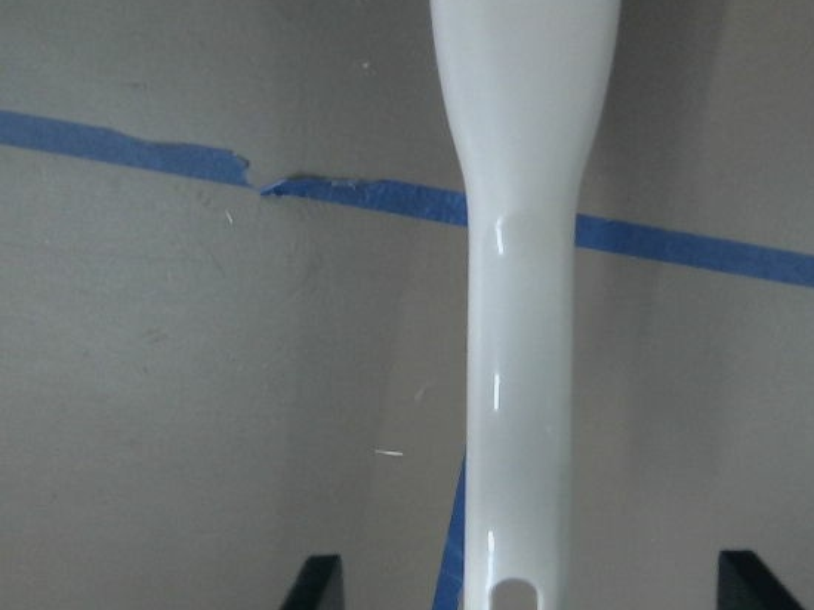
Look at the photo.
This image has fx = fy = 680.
Judging by eye, the cream plastic handle is 134 millimeters from the camera.
Centering the claw on the cream plastic handle means moving it 3 millimeters left and 118 millimeters up.
